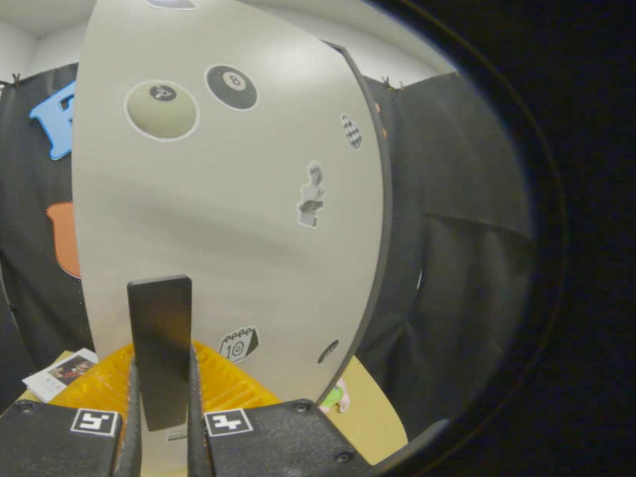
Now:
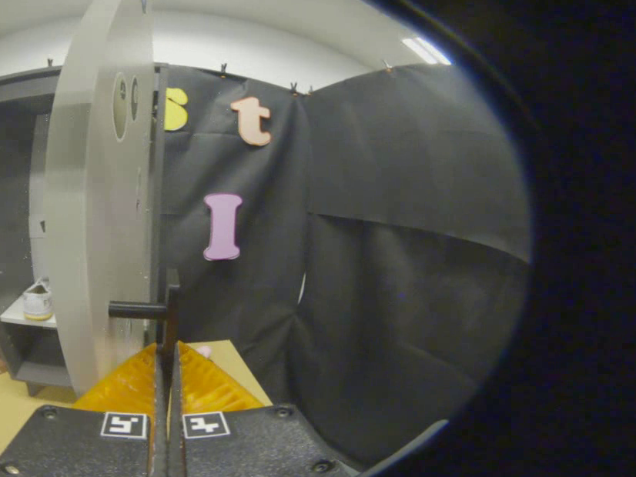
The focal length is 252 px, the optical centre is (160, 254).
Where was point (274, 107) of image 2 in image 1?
[381, 103]
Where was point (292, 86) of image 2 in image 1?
[385, 80]
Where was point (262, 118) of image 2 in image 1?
[372, 111]
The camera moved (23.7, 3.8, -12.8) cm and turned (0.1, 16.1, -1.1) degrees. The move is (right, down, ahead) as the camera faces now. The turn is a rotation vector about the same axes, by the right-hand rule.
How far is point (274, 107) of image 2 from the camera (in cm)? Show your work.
Match in image 1: (381, 103)
Lens distortion: too large to triangulate
Depth ≈ 90.4 cm
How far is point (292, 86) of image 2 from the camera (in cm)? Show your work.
Match in image 1: (385, 80)
Lens distortion: too large to triangulate
Depth ≈ 87.4 cm
